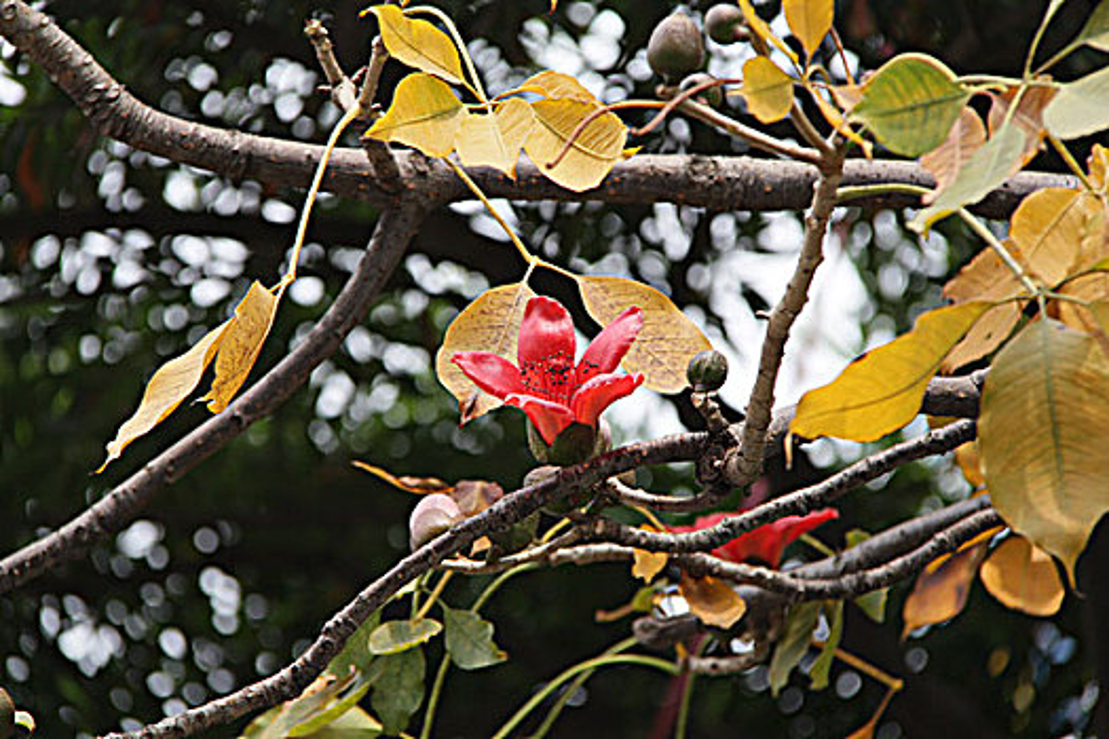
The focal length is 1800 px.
Do you know how wide the green seed pod at (x=674, y=47) is?
A. 28 millimeters B. 15 millimeters
Answer: A
is the red kapok flower at (x=556, y=368) thinner than 200 millimeters across
A. Yes B. No
Answer: A
How much is the width of the tree branch at (x=793, y=501)? Give it in mm.
Answer: 12 millimeters.
Report the longest visible dimension of the leaf stem at (x=315, y=191).
A. 103 millimeters B. 147 millimeters C. 210 millimeters
Answer: A
